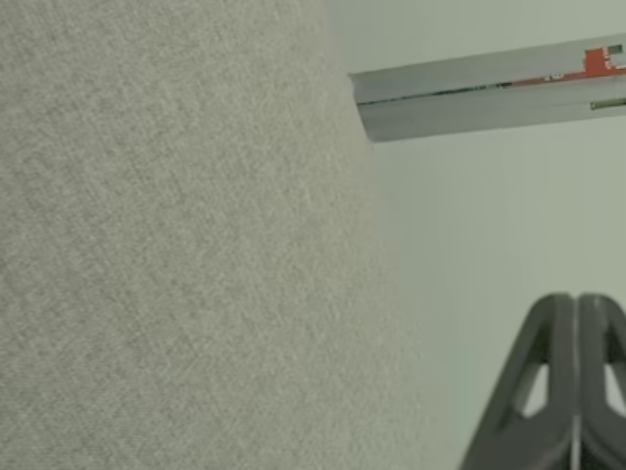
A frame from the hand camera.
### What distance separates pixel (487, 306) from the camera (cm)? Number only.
85.7

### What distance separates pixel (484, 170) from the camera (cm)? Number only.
77.6

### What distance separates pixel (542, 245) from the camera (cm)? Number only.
79.5

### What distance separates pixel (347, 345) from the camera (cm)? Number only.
36.3

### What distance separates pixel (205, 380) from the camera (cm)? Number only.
26.3

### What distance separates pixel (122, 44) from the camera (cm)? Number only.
25.2

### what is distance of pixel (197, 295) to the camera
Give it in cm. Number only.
26.6

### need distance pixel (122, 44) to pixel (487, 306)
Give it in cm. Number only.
66.8

